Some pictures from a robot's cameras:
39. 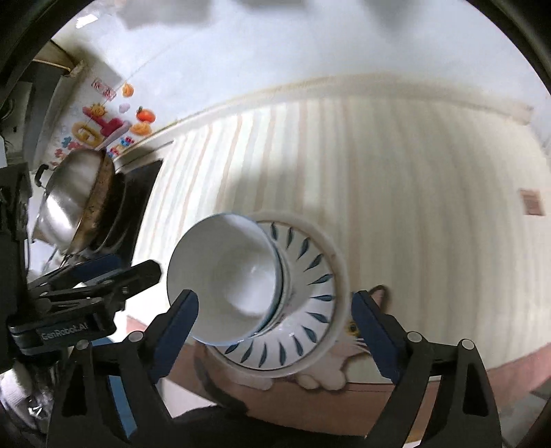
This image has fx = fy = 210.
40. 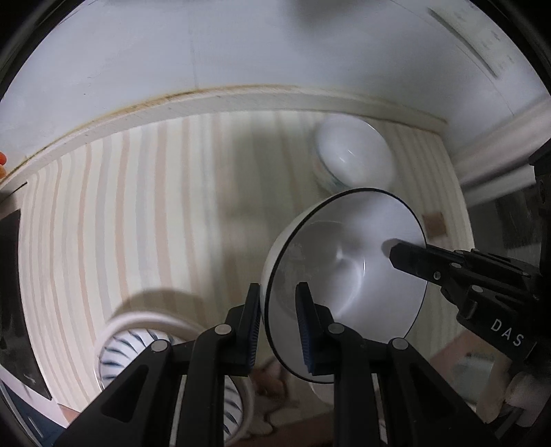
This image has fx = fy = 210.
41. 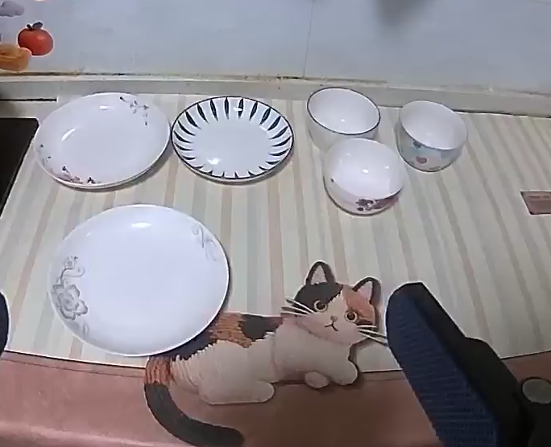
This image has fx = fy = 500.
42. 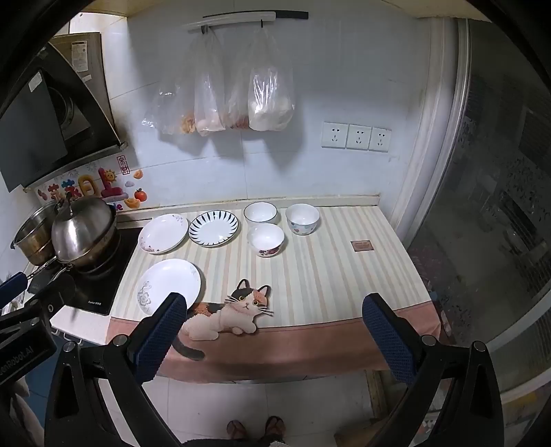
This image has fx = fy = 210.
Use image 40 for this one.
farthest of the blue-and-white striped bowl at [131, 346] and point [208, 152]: Point [208, 152]
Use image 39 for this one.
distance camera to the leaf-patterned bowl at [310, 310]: 0.220 m
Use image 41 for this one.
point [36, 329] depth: 0.512 m
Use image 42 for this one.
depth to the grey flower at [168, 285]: 0.565 m
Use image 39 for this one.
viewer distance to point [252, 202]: 0.325 m
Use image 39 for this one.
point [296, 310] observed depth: 0.226 m
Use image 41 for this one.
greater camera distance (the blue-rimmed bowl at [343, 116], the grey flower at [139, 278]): The blue-rimmed bowl
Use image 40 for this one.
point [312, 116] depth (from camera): 0.293 m
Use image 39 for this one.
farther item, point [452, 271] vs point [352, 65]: Point [352, 65]
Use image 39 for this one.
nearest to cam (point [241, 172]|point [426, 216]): Point [426, 216]
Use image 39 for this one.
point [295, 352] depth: 0.208 m
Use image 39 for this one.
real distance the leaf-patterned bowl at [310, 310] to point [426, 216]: 0.192 m
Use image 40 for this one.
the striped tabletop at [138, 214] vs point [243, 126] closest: The striped tabletop at [138, 214]
